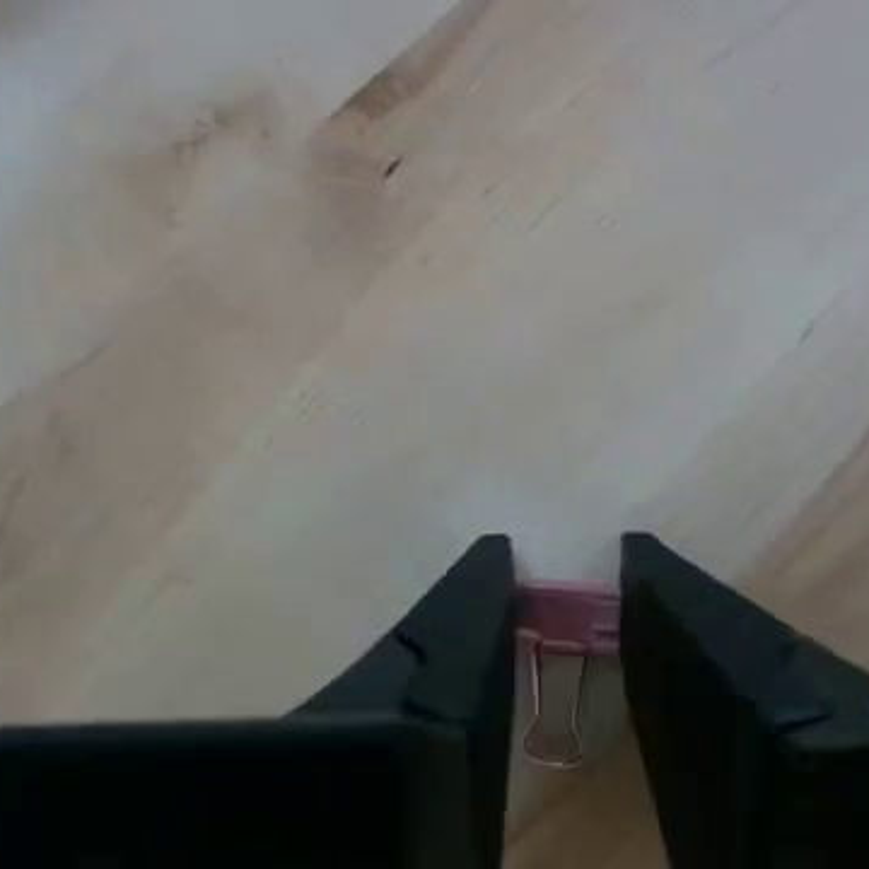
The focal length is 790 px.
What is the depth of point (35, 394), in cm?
10.8
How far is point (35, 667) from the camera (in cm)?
10.0
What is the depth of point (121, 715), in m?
0.098
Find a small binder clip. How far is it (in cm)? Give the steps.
Location: (570, 614)
Edge pixels: (568, 585), (568, 768)
Size in pixels = 768 - 585 = 183 px
Real size ~ 2.0 cm
Depth = focal length * real size / size in pixels = 790 * 2.0 / 183 = 8.6 cm
